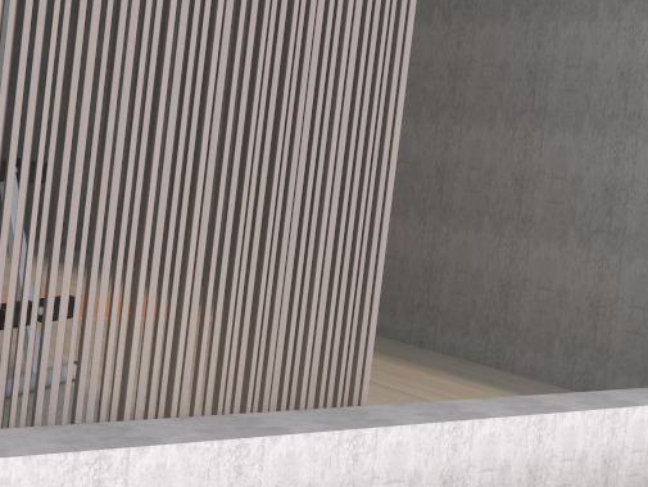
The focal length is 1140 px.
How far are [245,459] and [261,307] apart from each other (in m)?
0.39

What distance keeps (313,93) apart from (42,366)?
89 cm

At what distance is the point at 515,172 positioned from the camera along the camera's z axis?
530cm

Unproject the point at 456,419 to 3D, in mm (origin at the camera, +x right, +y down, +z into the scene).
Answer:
(328, 436, 2839)

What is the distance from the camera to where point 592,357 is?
16.2 ft

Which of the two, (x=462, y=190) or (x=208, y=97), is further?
(x=462, y=190)

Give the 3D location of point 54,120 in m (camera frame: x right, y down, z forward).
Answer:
(-0.53, -0.24, 2.24)

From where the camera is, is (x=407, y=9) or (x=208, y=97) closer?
(x=208, y=97)

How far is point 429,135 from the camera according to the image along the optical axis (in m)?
5.72

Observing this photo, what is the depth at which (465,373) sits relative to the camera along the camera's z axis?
5113 millimetres

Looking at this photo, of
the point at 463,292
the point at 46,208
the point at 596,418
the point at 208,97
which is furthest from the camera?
the point at 463,292

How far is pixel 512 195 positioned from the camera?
5302 millimetres

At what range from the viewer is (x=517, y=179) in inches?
208

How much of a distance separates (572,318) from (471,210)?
778 millimetres

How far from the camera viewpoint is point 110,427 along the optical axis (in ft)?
7.69

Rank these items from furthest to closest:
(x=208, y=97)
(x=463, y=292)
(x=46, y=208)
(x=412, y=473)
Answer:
(x=463, y=292)
(x=412, y=473)
(x=208, y=97)
(x=46, y=208)

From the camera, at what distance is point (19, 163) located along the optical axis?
12.4ft

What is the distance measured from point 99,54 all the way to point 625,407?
587 cm

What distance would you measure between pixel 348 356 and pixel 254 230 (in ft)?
1.49

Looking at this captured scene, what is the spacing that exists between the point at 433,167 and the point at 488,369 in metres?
1.06

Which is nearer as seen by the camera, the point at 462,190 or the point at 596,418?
the point at 596,418

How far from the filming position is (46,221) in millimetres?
2255

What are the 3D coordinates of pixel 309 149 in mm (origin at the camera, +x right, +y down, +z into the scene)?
(-34, -223, 2700)
